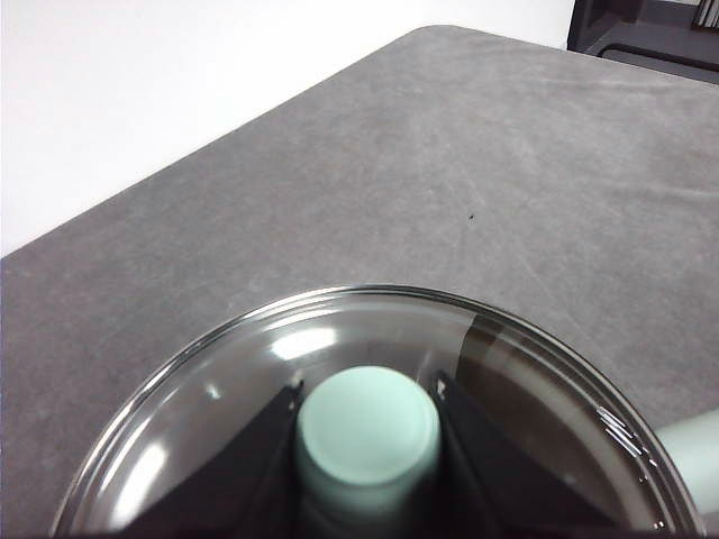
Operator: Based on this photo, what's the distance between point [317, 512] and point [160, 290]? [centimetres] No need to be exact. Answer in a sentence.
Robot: A string stretched from point [317, 512] to point [160, 290] would measure 33 centimeters.
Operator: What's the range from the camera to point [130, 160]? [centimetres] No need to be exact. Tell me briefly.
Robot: By my estimate, point [130, 160] is 48 centimeters from the camera.
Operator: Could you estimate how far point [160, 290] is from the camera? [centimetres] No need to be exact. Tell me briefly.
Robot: The camera sees point [160, 290] at a depth of 39 centimeters.
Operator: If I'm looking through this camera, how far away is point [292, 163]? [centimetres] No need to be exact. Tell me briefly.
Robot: The camera sees point [292, 163] at a depth of 51 centimeters.
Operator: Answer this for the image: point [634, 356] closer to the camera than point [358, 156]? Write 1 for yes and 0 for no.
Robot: 1
